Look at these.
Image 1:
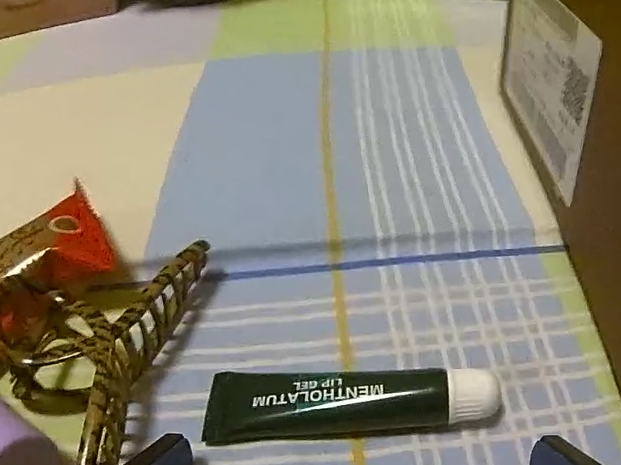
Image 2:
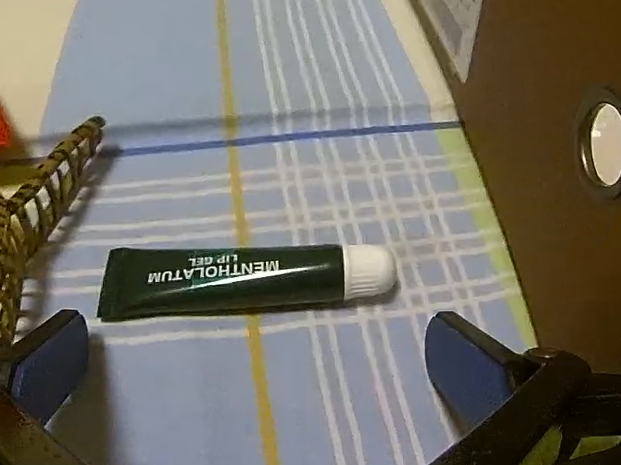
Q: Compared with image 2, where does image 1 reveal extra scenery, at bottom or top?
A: Top.
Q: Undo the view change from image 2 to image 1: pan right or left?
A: Right.
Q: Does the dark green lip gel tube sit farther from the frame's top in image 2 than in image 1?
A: No.
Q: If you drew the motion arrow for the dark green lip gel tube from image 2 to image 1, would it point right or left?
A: Right.
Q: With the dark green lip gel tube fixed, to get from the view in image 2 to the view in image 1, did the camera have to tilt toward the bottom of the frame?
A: No.
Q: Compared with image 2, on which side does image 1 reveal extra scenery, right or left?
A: Left.
